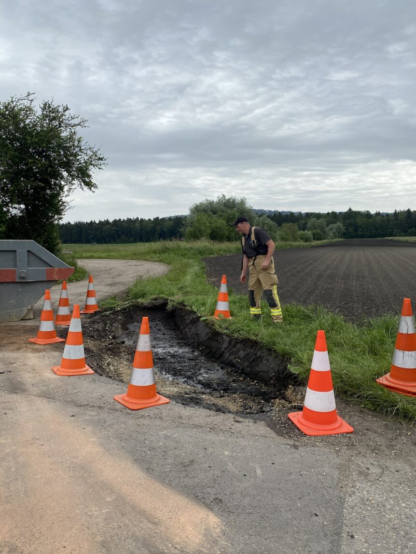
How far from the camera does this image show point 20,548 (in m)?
2.07

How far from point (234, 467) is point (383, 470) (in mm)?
1016

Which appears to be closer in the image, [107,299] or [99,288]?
[107,299]

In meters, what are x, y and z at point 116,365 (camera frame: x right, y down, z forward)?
(-1.29, 1.25, 5.89)

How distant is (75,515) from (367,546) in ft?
5.11

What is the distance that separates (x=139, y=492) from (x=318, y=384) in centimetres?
179

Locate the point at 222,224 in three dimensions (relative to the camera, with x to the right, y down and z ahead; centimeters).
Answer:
(153, -559, 4484)

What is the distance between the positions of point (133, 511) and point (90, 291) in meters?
7.38

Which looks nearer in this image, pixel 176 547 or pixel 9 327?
pixel 176 547

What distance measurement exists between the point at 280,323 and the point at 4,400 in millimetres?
4322

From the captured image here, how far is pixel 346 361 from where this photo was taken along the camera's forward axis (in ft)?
15.8

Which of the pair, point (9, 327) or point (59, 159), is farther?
point (59, 159)

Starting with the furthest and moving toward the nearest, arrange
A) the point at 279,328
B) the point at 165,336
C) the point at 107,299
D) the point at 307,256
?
the point at 307,256 > the point at 107,299 > the point at 165,336 > the point at 279,328

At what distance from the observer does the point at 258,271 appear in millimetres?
7254

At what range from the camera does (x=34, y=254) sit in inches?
303

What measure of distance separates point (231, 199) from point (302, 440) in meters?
60.4

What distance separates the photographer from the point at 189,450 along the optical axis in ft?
10.2

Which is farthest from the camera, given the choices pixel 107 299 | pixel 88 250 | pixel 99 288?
pixel 88 250

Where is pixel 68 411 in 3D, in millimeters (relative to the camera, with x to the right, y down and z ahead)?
(-1281, 1239, 3846)

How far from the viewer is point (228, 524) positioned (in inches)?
89.4

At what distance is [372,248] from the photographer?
55719 mm

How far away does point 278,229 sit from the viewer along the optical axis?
70.0m

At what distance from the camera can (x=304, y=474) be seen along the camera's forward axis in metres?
2.79
